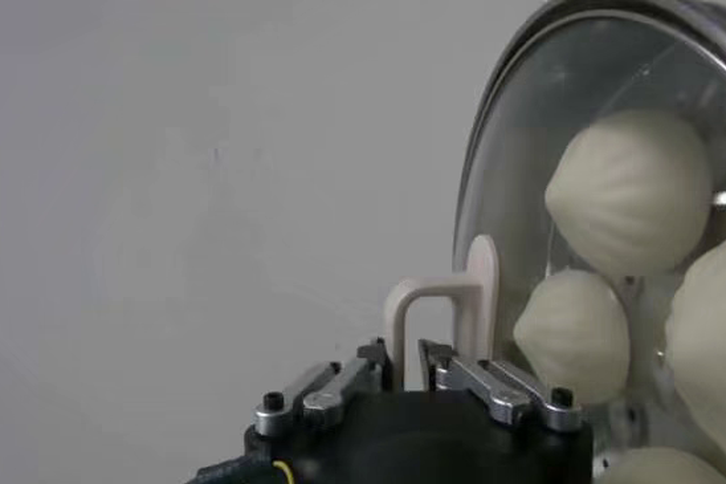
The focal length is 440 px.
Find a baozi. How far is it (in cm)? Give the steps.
Pixel: (629, 184)
Edges: (612, 115), (646, 273)
Size in pixels = sqrt((646 - 612)^2 + (273 - 115)^2) = 162 px
Real size ≈ 7.2 cm
Distance from the camera = focal length * real size / size in pixels = 440 * 7.2 / 162 = 19.6 cm
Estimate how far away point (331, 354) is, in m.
0.507
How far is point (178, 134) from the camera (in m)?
0.475
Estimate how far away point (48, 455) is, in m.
0.498
